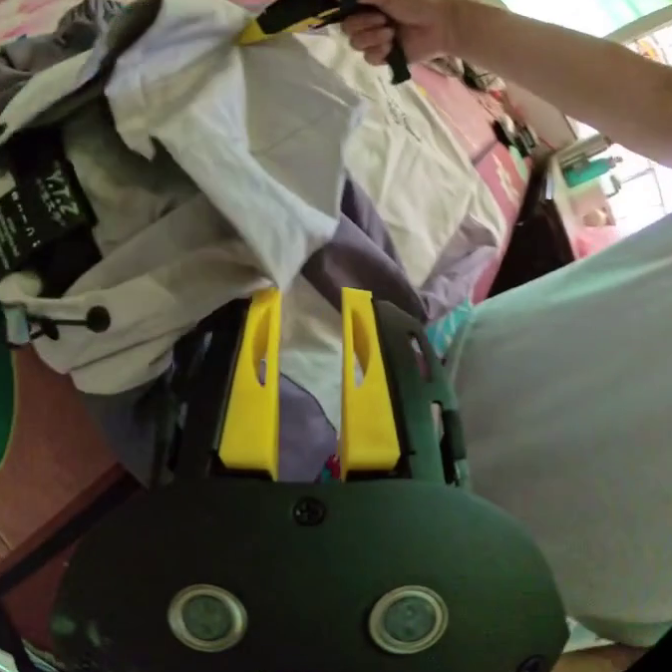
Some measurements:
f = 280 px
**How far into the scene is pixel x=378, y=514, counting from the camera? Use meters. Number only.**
0.051

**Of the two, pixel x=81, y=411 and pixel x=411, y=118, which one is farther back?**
pixel x=411, y=118

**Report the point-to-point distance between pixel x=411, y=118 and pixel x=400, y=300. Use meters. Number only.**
0.408

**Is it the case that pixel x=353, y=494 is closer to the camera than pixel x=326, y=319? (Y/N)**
Y.

